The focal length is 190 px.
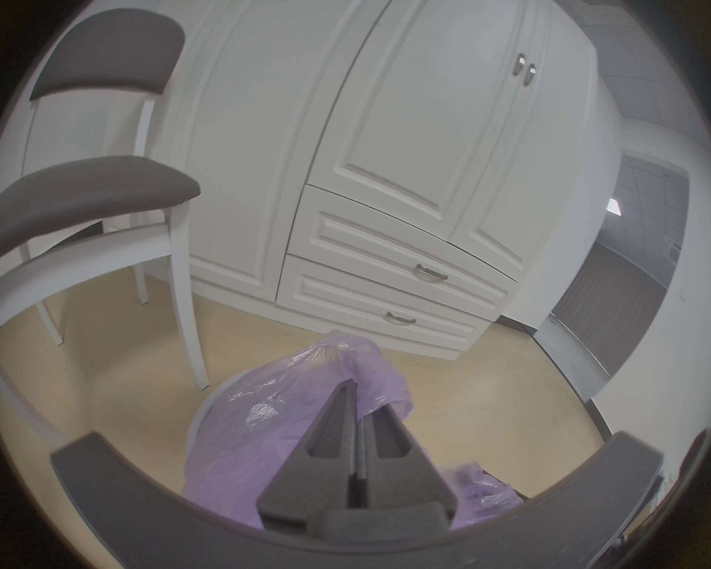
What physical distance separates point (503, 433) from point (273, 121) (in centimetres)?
120.7

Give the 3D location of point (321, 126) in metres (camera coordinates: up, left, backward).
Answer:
(0.344, 0.075, -0.340)

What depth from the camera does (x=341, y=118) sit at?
0.334m

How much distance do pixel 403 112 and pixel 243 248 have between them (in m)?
0.518

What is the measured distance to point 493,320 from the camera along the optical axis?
0.654m

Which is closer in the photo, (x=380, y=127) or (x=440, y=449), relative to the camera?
(x=380, y=127)

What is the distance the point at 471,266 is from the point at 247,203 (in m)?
0.647

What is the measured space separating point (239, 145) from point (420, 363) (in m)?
0.901

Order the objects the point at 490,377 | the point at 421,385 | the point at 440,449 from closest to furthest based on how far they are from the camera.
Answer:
the point at 440,449 → the point at 421,385 → the point at 490,377

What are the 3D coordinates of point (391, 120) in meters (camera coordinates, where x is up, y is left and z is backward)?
(0.365, -0.080, -0.340)

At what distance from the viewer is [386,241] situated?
1.584 ft

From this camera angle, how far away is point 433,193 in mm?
429

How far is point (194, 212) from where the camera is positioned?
1.331ft

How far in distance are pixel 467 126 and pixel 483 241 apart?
319 mm

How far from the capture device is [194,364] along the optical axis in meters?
0.291

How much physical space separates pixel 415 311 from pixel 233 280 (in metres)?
0.581

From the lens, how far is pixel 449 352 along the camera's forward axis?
0.752 metres

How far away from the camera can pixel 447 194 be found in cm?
43.0

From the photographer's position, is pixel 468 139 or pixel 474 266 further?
pixel 474 266

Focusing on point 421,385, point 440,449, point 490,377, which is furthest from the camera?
point 490,377

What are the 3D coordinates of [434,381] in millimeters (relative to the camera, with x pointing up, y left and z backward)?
(-363, -297, -648)

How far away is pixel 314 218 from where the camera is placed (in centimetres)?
44.3

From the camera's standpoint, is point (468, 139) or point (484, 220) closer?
point (468, 139)
